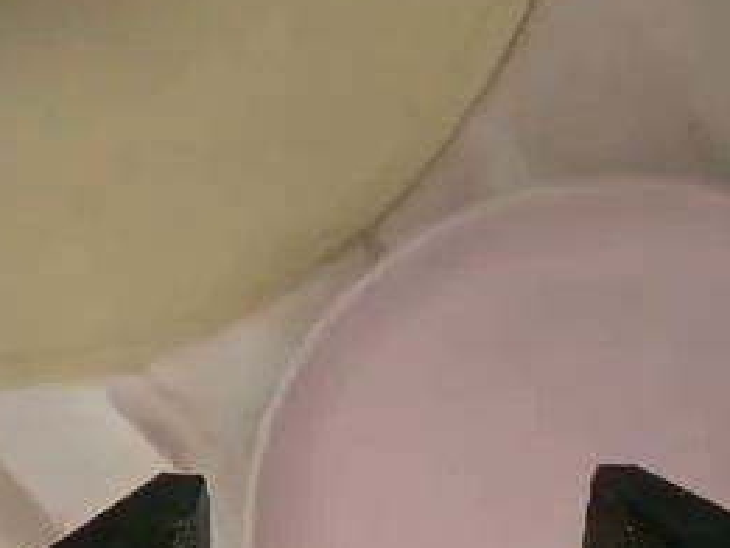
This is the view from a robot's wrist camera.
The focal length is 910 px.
<question>So how far away from us is the spot at pixel column 504, row 294 in this picture in millimetres? Roughly is fine. Say it as you would aloud.</question>
<answer>Two hundred sixty-three millimetres.</answer>
<question>I'd like to know the distance between the spot at pixel column 172, row 197 and the spot at pixel column 253, row 155. I need it in millimetres. Roughly is fine. Say it as you would aloud.</question>
<answer>Twenty-seven millimetres.</answer>
<question>Estimate the distance that separates the spot at pixel column 689, row 197 and the spot at pixel column 504, row 294. I need it in millimetres. Roughly is fine. Say it as you would aloud.</question>
<answer>Fifty-six millimetres.</answer>
<question>Estimate depth: the spot at pixel column 376, row 387. I need it in millimetres. Roughly is fine. Say it as you would aloud.</question>
<answer>Two hundred sixty-eight millimetres.</answer>
<question>Say the depth of the spot at pixel column 172, row 197. I need it in millimetres. Roughly is fine. Say it as you would aloud.</question>
<answer>Two hundred sixty-eight millimetres.</answer>
<question>depth of the spot at pixel column 689, row 197
I need it in millimetres. Roughly is fine. Say it as you would aloud.</question>
<answer>Two hundred fifty-four millimetres.</answer>
<question>How far away from the viewer does the spot at pixel column 272, row 473 sit in millimetres? Roughly is fine. Say it as you would aloud.</question>
<answer>Two hundred seventy-two millimetres.</answer>
